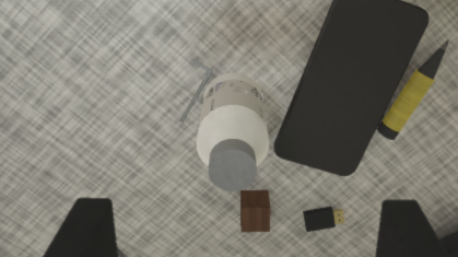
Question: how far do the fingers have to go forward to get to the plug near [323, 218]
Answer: 24.8 centimeters.

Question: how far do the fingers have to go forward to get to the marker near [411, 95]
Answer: 24.0 centimeters.

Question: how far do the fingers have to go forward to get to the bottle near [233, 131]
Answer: 16.6 centimeters.

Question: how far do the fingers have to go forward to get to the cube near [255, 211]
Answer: 22.8 centimeters.

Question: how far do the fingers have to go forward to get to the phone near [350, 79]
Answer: 24.5 centimeters.

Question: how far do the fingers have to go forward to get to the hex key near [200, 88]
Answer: 24.8 centimeters.

